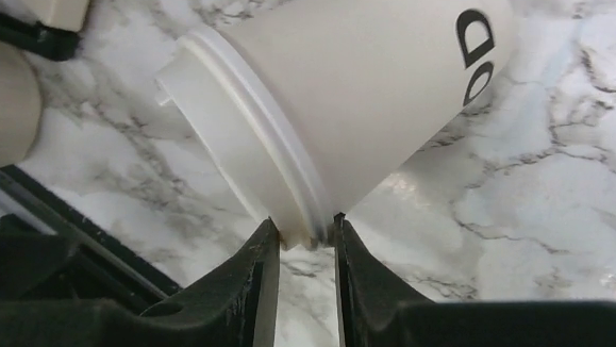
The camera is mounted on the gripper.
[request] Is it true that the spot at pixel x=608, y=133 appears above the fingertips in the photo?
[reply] yes
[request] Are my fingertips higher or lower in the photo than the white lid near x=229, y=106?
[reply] lower
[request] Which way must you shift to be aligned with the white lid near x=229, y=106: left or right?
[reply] left
